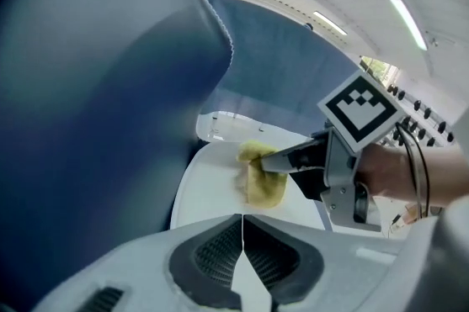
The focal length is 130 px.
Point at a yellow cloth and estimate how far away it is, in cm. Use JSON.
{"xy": [264, 187], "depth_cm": 20.4}
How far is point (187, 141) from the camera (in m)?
0.237
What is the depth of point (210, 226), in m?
0.081
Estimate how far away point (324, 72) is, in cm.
30.0
